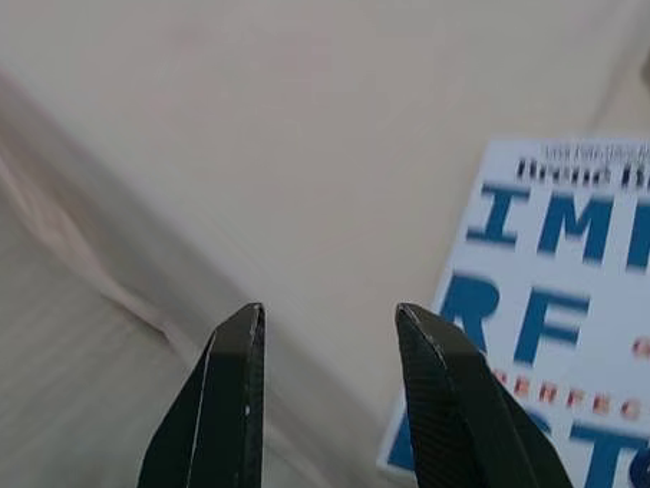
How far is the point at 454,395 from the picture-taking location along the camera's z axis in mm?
82

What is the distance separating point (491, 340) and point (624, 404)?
0.160 feet

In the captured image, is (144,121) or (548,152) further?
(144,121)

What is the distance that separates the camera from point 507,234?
0.256m

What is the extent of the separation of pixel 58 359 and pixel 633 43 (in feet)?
2.551

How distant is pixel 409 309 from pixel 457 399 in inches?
1.15

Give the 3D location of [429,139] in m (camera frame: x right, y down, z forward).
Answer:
(0.057, -0.057, 0.324)

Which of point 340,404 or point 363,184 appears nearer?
point 340,404

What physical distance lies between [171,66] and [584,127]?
25.4 cm

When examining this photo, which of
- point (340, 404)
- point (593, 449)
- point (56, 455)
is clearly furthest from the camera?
point (56, 455)

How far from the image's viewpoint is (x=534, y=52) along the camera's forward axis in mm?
361

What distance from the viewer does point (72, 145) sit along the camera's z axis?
0.357 metres

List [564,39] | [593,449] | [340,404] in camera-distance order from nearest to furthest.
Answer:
[593,449], [340,404], [564,39]

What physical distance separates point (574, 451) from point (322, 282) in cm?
13.0

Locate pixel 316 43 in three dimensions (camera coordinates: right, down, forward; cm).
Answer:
(-0.6, -13.0, 37.9)

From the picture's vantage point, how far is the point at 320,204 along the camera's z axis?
30.6cm

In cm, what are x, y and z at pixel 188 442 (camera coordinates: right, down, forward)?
(-1.7, 2.5, 7.3)

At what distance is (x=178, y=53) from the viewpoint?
1.265 ft

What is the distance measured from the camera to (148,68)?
0.381m

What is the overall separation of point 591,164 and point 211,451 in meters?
0.240

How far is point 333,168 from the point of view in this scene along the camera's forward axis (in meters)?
0.318

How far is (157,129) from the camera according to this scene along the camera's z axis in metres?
0.349
